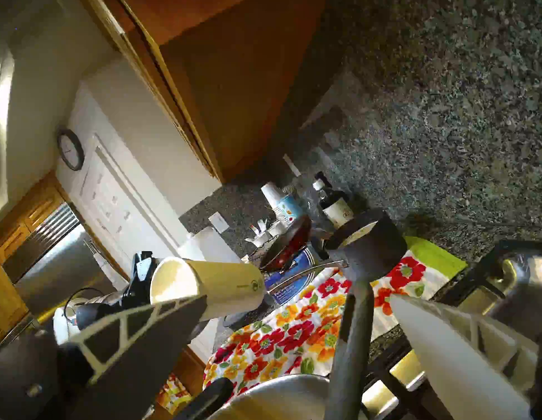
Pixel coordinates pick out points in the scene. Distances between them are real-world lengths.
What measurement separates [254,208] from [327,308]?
1116mm

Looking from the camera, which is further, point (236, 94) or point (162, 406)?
point (162, 406)

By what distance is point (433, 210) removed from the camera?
519 millimetres

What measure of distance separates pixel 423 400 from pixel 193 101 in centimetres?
52.1

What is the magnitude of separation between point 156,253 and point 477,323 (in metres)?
1.958

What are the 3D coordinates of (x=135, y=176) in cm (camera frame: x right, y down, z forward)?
(-80.8, -20.4, 162.6)

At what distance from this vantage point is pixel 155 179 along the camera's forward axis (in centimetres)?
157.9

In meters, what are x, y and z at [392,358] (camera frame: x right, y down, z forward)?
(0.140, 0.174, 0.286)

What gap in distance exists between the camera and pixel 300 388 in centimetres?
19.0

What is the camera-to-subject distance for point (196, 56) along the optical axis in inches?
13.81

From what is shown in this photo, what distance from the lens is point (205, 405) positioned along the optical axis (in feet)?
0.751

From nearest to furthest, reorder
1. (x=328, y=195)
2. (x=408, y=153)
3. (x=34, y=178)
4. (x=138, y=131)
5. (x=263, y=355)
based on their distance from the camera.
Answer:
(x=408, y=153), (x=263, y=355), (x=328, y=195), (x=138, y=131), (x=34, y=178)

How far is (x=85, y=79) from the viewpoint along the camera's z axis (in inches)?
60.55

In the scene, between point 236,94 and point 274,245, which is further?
point 274,245

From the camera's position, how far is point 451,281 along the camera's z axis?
34.8 cm

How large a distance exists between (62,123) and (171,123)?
2.962 ft

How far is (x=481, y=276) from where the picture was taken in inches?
11.52

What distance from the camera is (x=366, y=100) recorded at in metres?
0.497

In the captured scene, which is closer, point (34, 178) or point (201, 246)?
point (201, 246)

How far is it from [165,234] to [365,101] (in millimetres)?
1501

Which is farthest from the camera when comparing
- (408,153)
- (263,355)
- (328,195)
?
(328,195)

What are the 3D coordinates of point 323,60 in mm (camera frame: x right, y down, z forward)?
(102, -305, 536)

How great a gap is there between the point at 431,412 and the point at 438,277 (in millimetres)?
222
